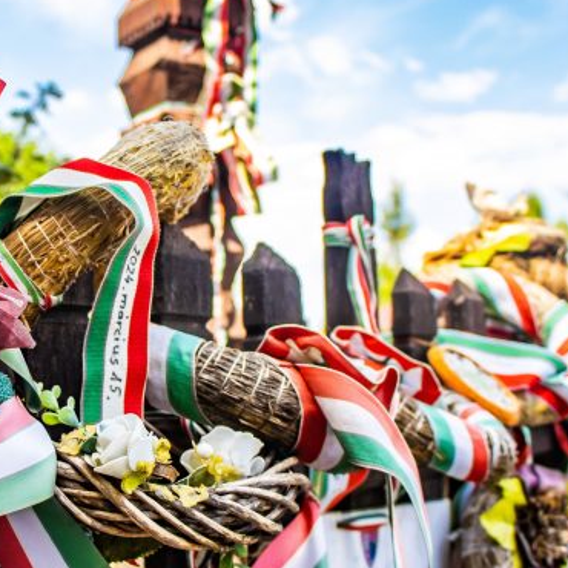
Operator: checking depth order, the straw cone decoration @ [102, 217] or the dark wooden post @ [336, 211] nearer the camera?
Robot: the straw cone decoration
